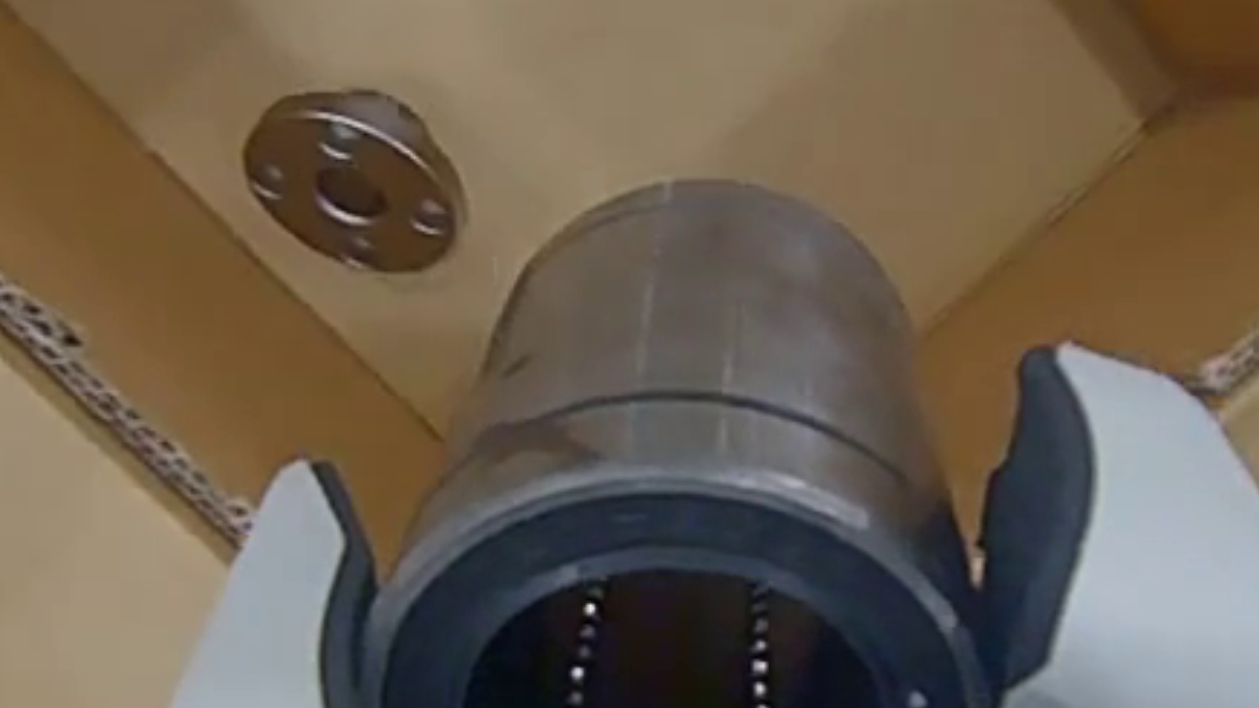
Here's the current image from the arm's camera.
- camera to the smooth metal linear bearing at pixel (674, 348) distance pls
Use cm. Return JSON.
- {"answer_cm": 11.2}
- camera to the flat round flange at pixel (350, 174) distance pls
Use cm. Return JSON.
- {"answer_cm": 33.9}
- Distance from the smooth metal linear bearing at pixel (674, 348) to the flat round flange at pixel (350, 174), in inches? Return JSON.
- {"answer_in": 9.9}
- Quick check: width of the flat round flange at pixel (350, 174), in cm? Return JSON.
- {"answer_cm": 5.4}
